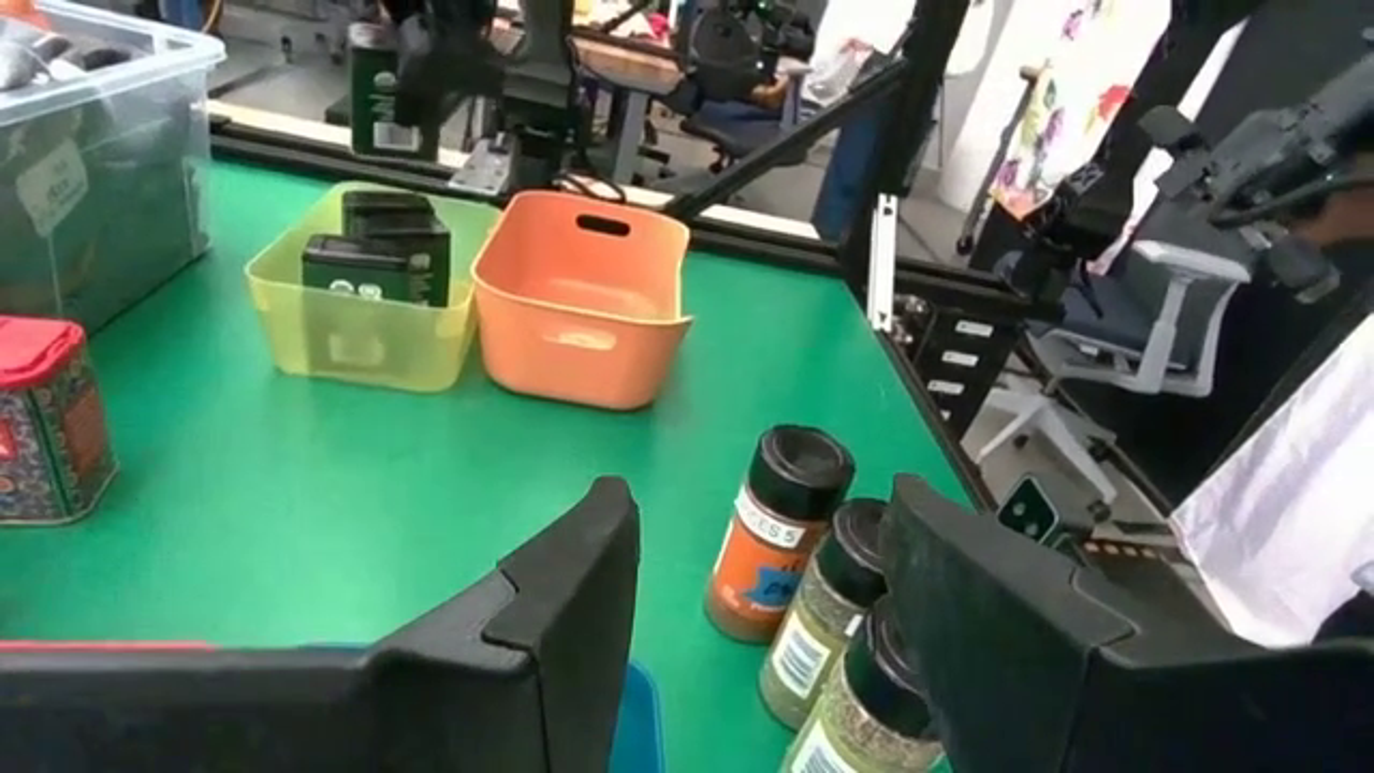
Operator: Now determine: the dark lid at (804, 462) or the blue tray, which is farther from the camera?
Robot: the dark lid
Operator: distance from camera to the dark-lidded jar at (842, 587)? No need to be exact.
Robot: about 267 mm
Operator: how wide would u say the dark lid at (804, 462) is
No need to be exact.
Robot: about 42 mm
